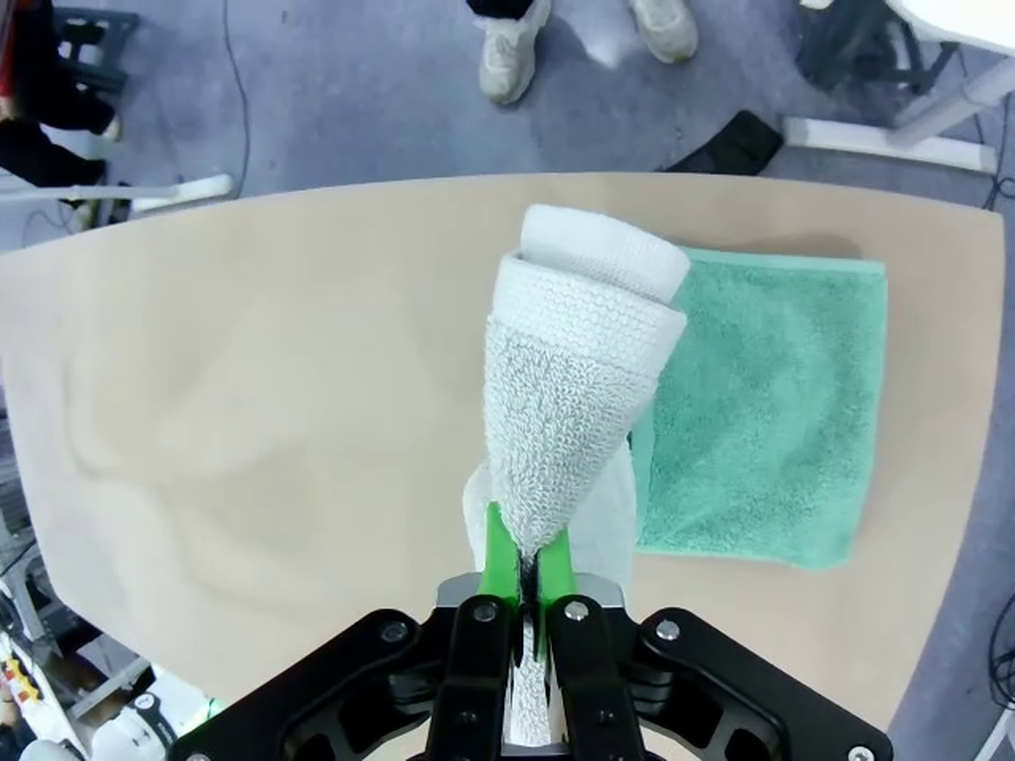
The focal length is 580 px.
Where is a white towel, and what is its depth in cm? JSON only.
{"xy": [582, 328], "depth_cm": 12.1}
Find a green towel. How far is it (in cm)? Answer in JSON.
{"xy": [752, 451], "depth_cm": 31.7}
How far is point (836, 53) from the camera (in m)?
0.815
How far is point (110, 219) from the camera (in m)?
1.712
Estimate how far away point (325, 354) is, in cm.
43.5
